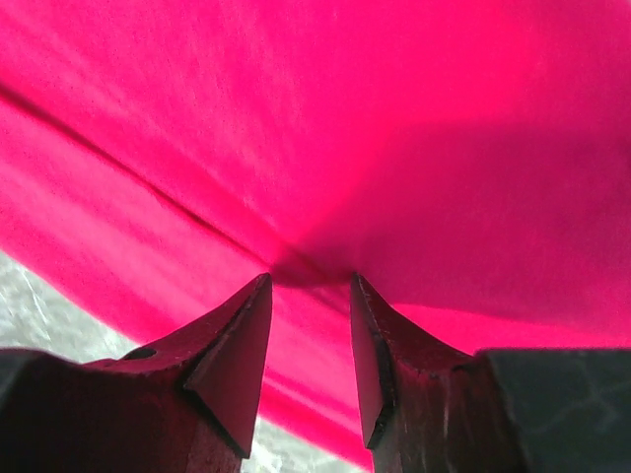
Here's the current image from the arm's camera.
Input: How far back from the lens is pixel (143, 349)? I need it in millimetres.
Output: Maybe 78 mm.
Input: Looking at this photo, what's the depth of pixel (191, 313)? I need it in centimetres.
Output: Depth: 19.1 cm.
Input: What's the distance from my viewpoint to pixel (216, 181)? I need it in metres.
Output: Looks like 0.139 m.
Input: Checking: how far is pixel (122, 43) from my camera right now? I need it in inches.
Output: Close to 4.6 in.
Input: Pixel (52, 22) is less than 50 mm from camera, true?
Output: No
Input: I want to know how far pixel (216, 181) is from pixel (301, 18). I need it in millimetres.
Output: It comes to 63 mm.
